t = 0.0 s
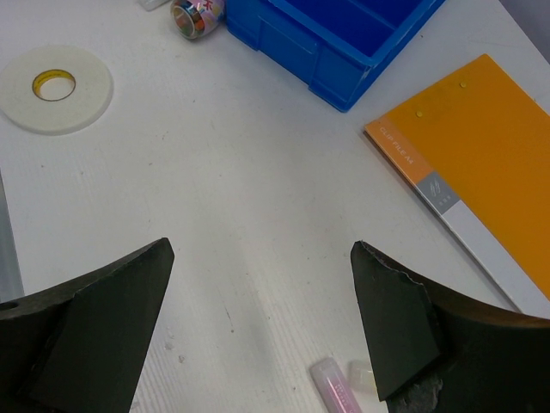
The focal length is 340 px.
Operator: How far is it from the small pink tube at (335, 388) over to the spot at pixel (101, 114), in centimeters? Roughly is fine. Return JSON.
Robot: {"result_cm": 35}
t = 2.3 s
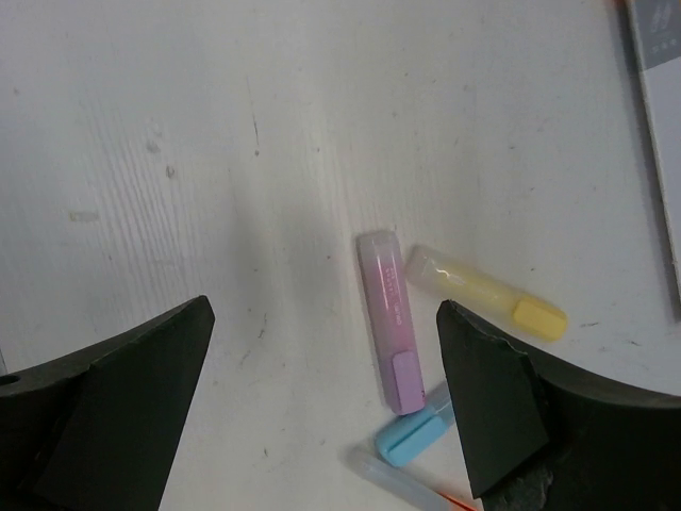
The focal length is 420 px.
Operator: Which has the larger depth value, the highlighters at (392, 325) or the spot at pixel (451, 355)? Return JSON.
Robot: {"result": "highlighters at (392, 325)"}
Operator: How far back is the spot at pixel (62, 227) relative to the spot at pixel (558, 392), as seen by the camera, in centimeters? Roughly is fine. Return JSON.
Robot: {"result_cm": 15}
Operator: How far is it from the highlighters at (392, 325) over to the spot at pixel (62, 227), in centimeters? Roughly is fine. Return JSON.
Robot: {"result_cm": 19}
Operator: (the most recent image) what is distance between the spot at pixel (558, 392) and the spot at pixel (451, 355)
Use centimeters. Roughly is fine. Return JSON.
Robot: {"result_cm": 6}
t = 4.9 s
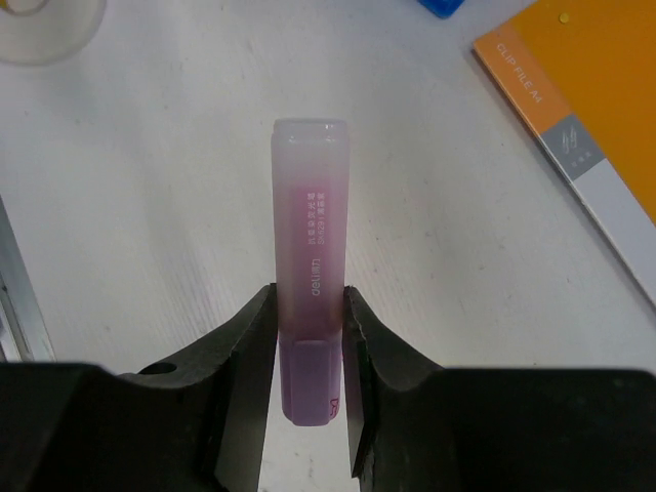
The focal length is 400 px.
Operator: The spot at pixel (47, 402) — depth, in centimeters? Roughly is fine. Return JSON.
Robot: {"result_cm": 3}
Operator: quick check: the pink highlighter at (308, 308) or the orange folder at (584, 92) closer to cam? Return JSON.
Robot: {"result": "pink highlighter"}
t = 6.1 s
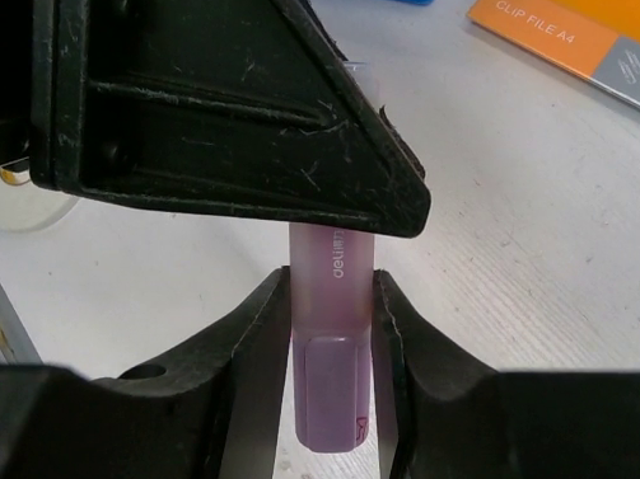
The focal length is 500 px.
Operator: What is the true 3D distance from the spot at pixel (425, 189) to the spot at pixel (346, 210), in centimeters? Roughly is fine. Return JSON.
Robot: {"result_cm": 2}
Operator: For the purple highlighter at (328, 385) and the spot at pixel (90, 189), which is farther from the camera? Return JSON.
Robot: {"result": "purple highlighter at (328, 385)"}
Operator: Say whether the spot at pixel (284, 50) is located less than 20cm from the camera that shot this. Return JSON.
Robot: {"result": true}
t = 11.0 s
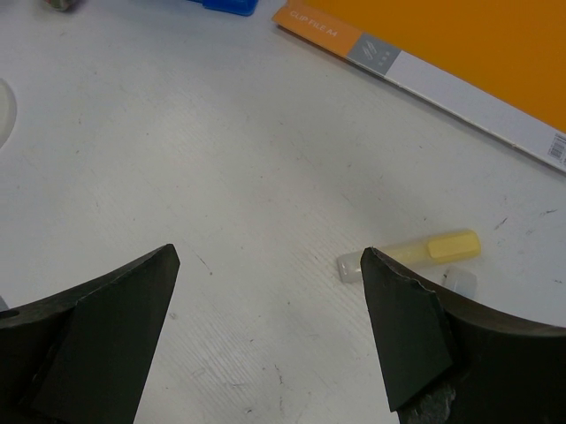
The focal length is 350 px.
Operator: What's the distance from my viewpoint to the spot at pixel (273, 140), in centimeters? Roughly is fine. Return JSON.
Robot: {"result_cm": 33}
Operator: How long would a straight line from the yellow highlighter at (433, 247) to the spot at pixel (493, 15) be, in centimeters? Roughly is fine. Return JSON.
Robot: {"result_cm": 25}
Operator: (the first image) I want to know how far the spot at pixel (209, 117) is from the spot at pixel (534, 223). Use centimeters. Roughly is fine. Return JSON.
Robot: {"result_cm": 38}
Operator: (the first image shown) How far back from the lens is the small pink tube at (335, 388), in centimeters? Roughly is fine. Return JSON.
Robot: {"result_cm": 29}
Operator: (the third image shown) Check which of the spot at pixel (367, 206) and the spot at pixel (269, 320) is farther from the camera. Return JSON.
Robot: {"result": "spot at pixel (367, 206)"}
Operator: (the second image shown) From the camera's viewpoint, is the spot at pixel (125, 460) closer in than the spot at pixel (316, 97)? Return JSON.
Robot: {"result": true}
